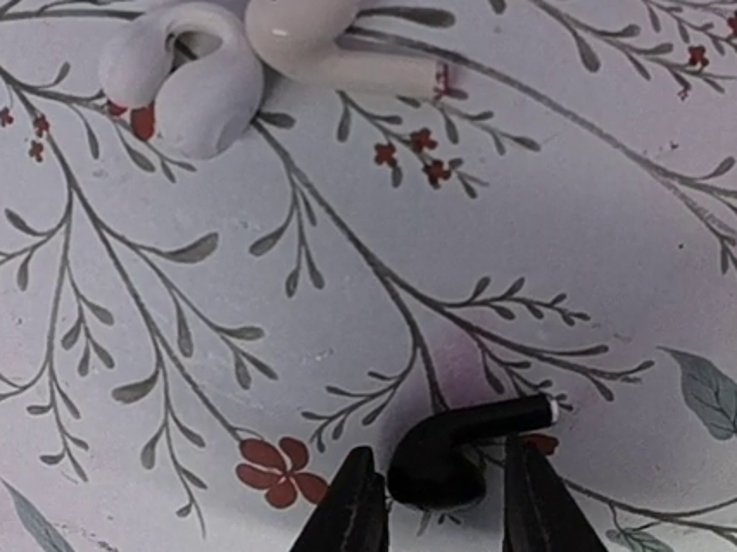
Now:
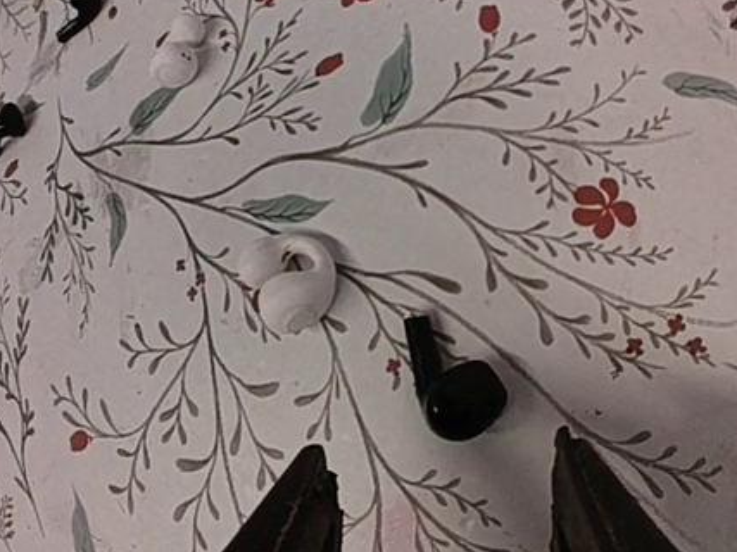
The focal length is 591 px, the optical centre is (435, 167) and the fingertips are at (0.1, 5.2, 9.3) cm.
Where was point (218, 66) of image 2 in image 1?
out of view
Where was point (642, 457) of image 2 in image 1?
[730, 190]
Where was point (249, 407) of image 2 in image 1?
[184, 283]
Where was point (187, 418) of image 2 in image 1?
[100, 330]
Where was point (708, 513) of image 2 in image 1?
out of view
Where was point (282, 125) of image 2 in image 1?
out of view
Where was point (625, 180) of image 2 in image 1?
out of view
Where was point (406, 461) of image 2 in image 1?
[443, 279]
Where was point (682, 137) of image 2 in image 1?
out of view
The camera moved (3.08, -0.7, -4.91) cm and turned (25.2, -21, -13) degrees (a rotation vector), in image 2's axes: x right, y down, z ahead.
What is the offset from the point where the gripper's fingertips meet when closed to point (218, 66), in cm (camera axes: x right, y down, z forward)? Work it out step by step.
Match in image 1: out of view, so can't triangulate
Depth ≈ 18.9 cm
Right of the camera ≈ -7.4 cm
Down from the camera ≈ -3.4 cm
From the fingertips = (right, down, depth) - fingertips = (-7.4, -3.4, 18.9) - (0.1, 5.2, 9.3) = (-7.5, -8.6, 9.6) cm
Between the fingers? no
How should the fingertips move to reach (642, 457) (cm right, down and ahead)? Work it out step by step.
Match in image 1: (730, 190)
Lens distortion: large, but it mostly cancels out here
Without the rotation = (730, 190) rotated by (-25.2, 21, 13) degrees = (1127, 686)
Parallax in x = 1127 - 642 = 485 px
Pixels from centre = 1127 - 435 = 692 px
Depth = (focal length · move right - pixels from centre · move ahead) / parallax = (591 · 3.08 - 692 · (-4.91)) / 485 = (1820.28 - (-3397.72)) / 485 = 5218 / 485 = 10.8 cm
Right of the camera ≈ 4.3 cm
Down from the camera ≈ 6.1 cm
From the fingertips = (right, down, depth) - fingertips = (4.3, 6.1, 10.8) - (0.1, 5.2, 9.3) = (4.2, 0.9, 1.5) cm
Between the fingers? maybe
